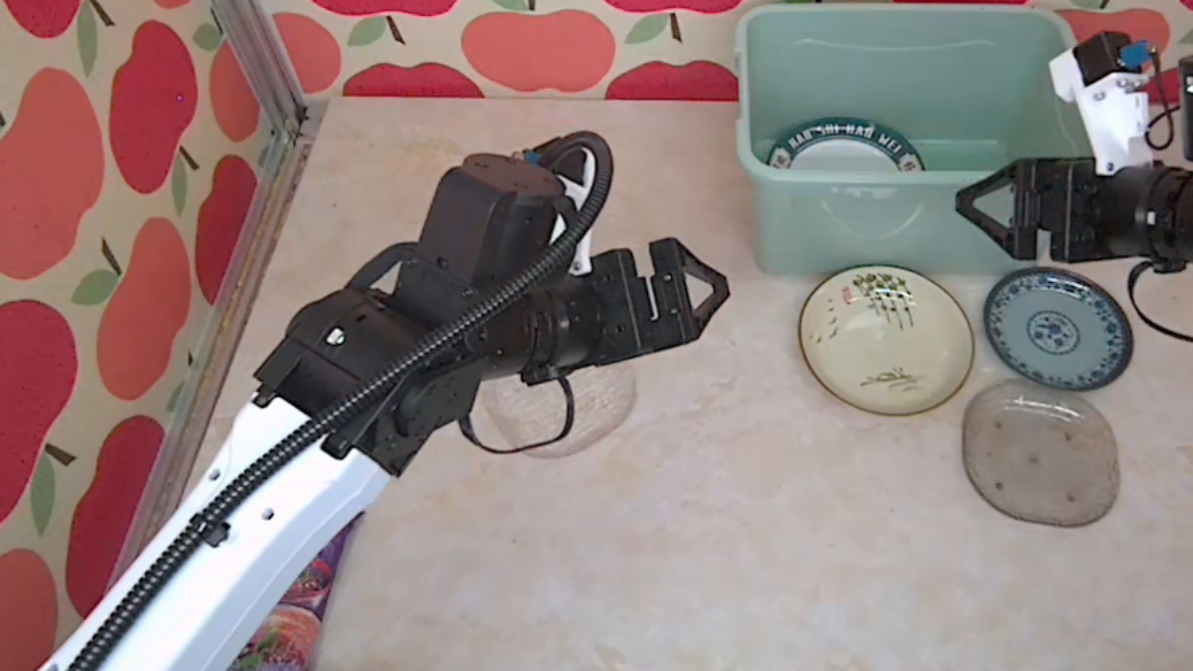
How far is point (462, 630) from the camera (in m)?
0.843
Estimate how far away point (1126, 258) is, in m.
0.630
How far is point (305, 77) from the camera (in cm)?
124.1
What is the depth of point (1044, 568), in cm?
87.9
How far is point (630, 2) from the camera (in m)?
1.155
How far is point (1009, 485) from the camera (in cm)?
92.1
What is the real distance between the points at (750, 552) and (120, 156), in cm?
68.7
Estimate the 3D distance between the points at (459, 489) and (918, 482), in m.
0.431
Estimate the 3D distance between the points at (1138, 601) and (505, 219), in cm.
68.7
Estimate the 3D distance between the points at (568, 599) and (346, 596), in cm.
19.4
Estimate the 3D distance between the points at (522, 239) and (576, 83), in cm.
77.0
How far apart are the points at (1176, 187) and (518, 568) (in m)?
0.631
